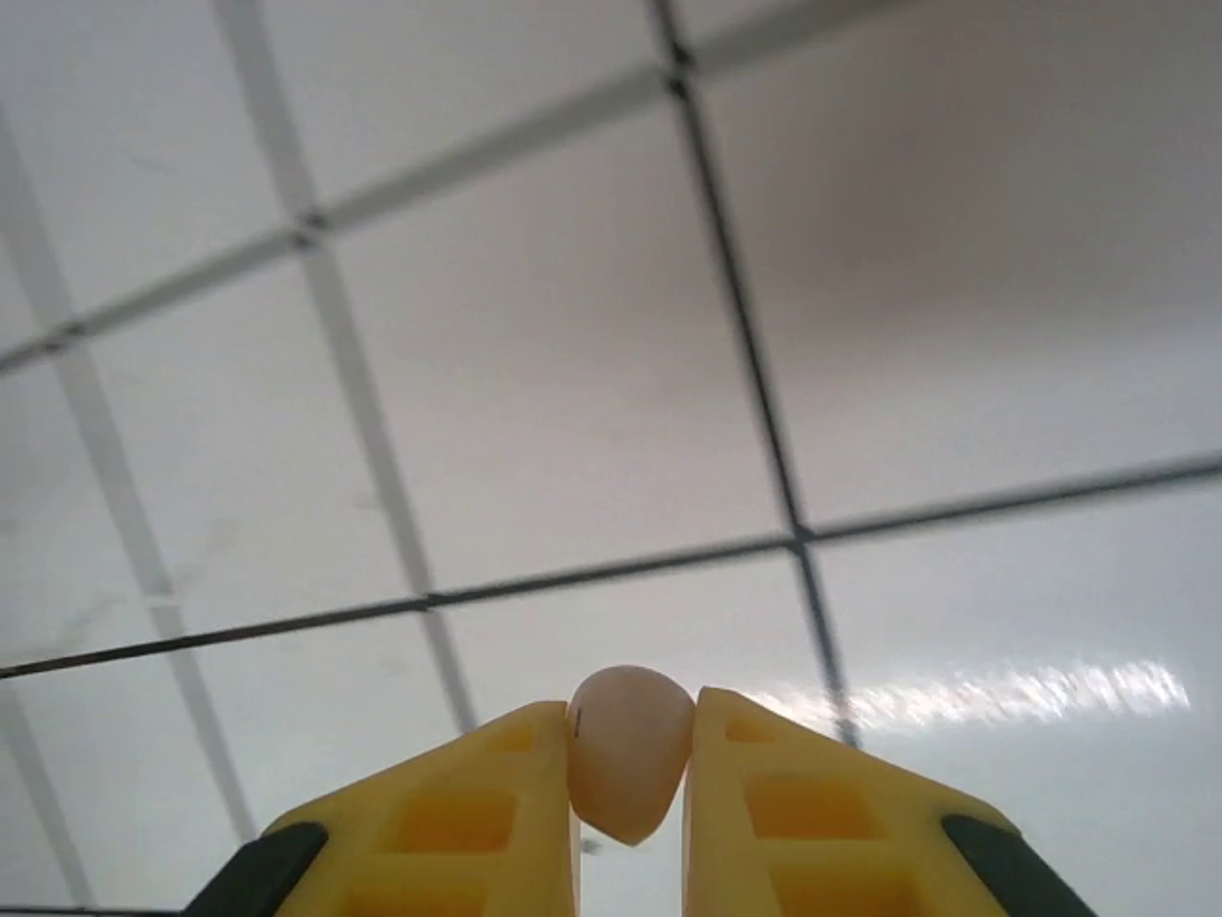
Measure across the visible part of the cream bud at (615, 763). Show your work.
Actual size ≈ 1.8 cm
Opposite edges: (591, 826), (653, 670)
Apparent size = √((653 - 591)² + (826 - 670)²) = 168 px
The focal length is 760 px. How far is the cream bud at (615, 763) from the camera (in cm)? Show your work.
Distance from the camera = focal length · actual size / apparent size = 760 · 1.8 / 168 = 8.1 cm
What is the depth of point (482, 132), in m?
0.168
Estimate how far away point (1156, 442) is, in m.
0.137
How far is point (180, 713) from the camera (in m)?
0.246
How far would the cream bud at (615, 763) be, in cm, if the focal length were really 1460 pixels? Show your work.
Distance from the camera = focal length · actual size / apparent size = 1460 · 1.8 / 168 = 15.6 cm
